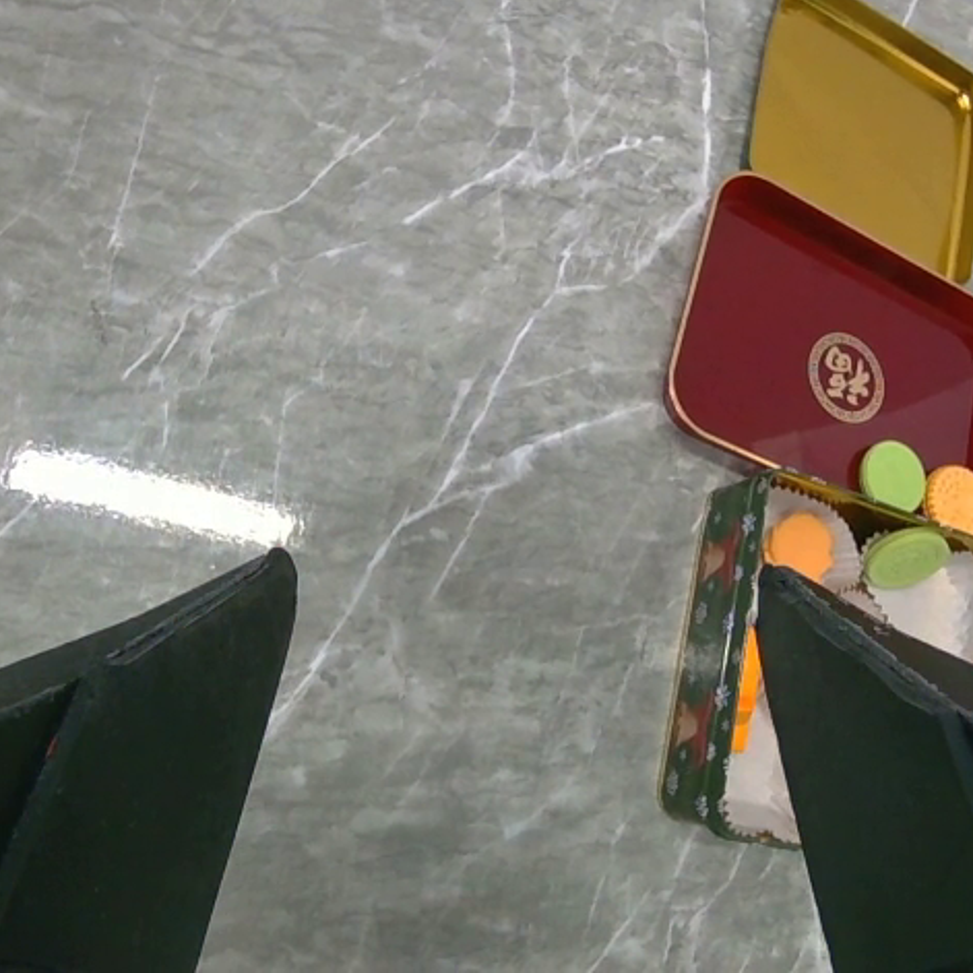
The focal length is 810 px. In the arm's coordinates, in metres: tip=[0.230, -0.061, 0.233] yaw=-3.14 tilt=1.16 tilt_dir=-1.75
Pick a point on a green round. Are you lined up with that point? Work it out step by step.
Green round: pixel (903, 558)
Where the gripper would land if lowered straight down: (344, 636)
Gap right in the image ≈ 0.284 m
Gap up in the image ≈ 0.049 m
Image right, in the arm's axes = (cos(yaw), sin(yaw)) = (cos(-3.14), sin(-3.14)) = (-1.000, -0.002)
Image up, in the arm's axes = (-sin(yaw), cos(yaw)) = (0.002, -1.000)
Move = gap right · image right + gap up · image up = 0.284 · (-1.000, -0.002) + 0.049 · (0.002, -1.000) = (-0.284, -0.050) m
Goal = tip + move = (0.230, -0.061) + (-0.284, -0.050) = (-0.054, -0.111) m
Distance to move = √((-0.284)² + (-0.050)²) = 0.288 m
Lined up (within 0.02 m)? 0.288 ≥ 0.02, so no
